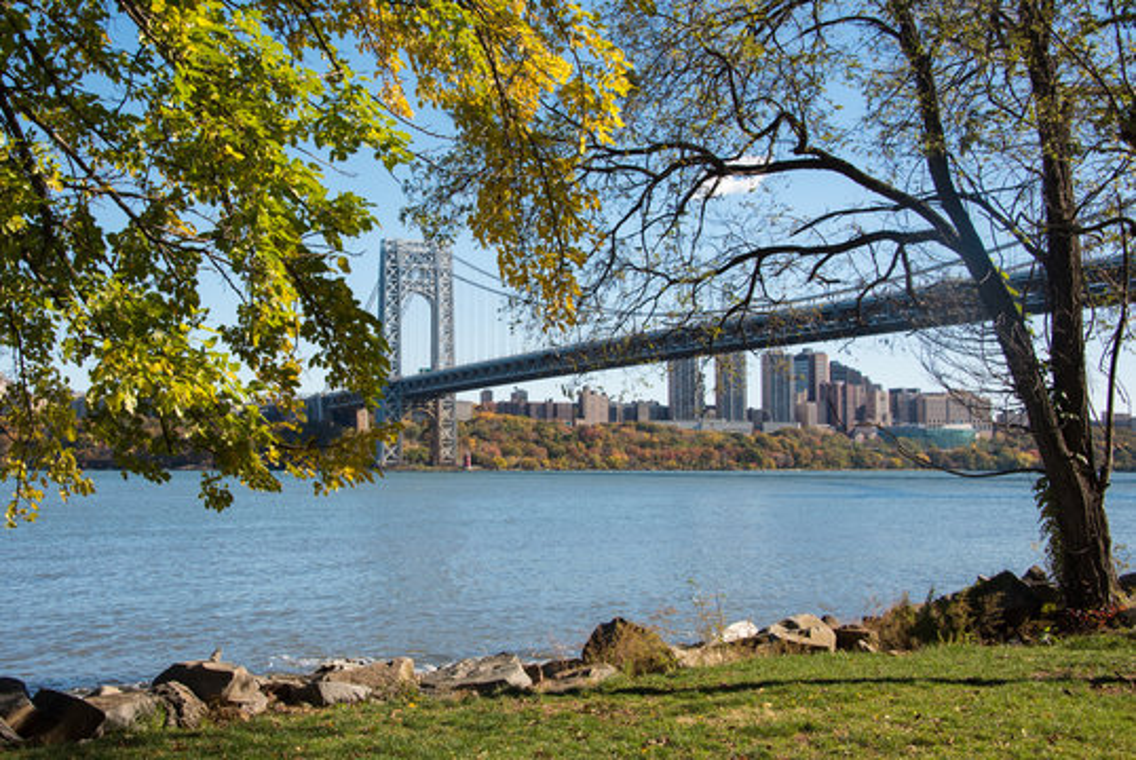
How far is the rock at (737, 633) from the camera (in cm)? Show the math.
Opposite edges: (719, 639), (758, 628)
True size ≈ 39.2 cm
Size in the image = √((758 - 719)² + (639 - 628)²) = 41 px
Focal length ≈ 1010 px
Distance from the camera = focal length × true size / size in the image = 1010 × 39.2 / 41 = 965.7 cm
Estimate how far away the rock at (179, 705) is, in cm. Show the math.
Opposite edges: (170, 681), (193, 728)
True size ≈ 33.5 cm
Size in the image = √((193 - 170)² + (728 - 681)²) = 52 px
Distance from the camera = focal length × true size / size in the image = 1010 × 33.5 / 52 = 650.7 cm
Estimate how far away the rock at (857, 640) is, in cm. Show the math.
Opposite edges: (835, 637), (878, 639)
True size ≈ 36.8 cm
Size in the image = √((878 - 835)² + (639 - 637)²) = 43 px
Distance from the camera = focal length × true size / size in the image = 1010 × 36.8 / 43 = 864.4 cm
